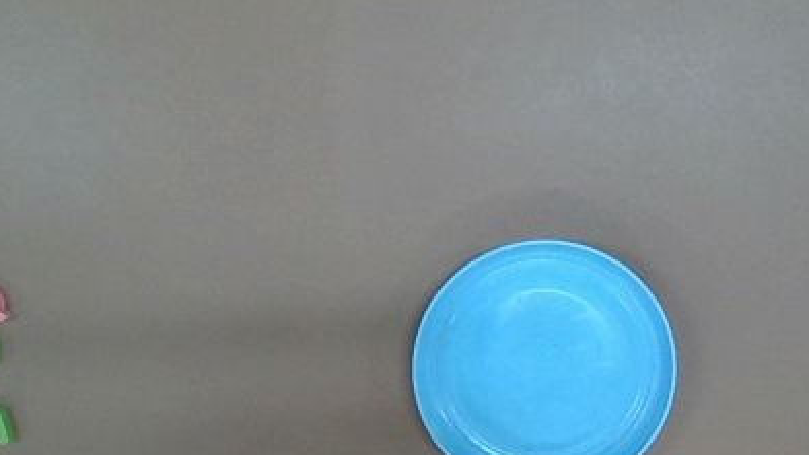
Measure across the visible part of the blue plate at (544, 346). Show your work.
Real span ≈ 19.7 cm
Edges: (412, 368), (676, 368)
Apparent span = 676 - 412 = 264 px
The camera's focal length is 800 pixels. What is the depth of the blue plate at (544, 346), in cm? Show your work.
Depth = focal length * real span / apparent span = 800 * 19.7 / 264 = 59.7 cm
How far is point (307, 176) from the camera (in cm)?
59.9
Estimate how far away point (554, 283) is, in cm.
60.2
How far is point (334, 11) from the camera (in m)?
0.578
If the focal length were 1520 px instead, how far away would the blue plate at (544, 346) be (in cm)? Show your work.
Depth = focal length * real span / apparent span = 1520 * 19.7 / 264 = 113.4 cm
